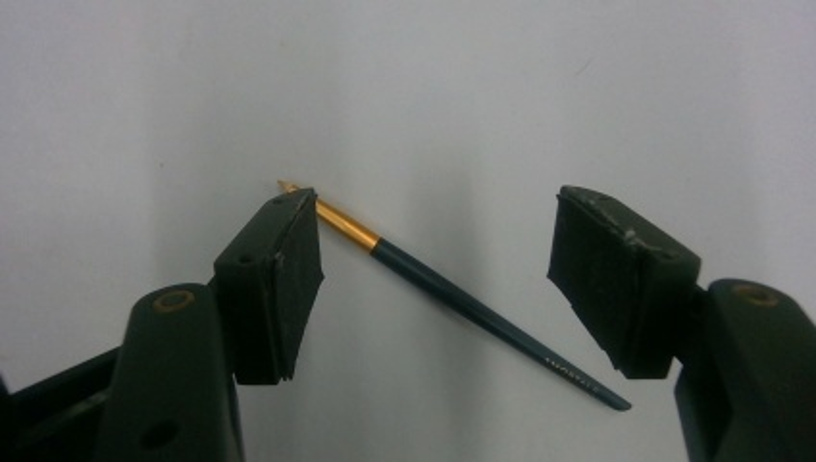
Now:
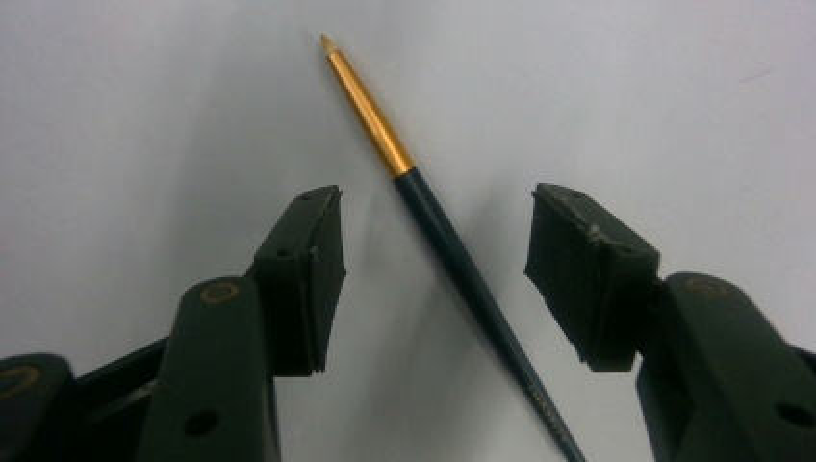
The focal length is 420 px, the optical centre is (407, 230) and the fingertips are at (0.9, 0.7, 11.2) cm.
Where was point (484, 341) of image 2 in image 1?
[491, 340]
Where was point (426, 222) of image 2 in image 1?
[406, 272]
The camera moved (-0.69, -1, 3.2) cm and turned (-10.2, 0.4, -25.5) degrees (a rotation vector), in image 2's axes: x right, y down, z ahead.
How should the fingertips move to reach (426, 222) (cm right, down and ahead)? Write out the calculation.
Same point in image 1: (406, 272)
Lens distortion: small
Without the rotation = (406, 272) rotated by (10.2, -0.4, 25.5) degrees = (402, 194)
Parallax in y = 194 - 222 = -28 px
Pixels from centre = 194 - 230 = -36 px
Depth = (focal length × move down - pixels from centre × move ahead) / parallax = (420 × (-1) - (-36) × 3.2) / (-28) = (-420 - (-115.2)) / (-28) = -304.8 / (-28) = 10.9 cm
Right of the camera = (x - centre x) × depth / focal length = (426 - 407) × 10.9 / 420 = 0.5 cm
Down from the camera = (y - centre y) × depth / focal length = (222 - 230) × 10.9 / 420 = -0.2 cm
From the fingertips = (right, down, depth) - fingertips = (0.5, -0.2, 10.9) - (0.9, 0.7, 11.2) = (-0.4, -0.9, -0.3) cm
Between the fingers? yes
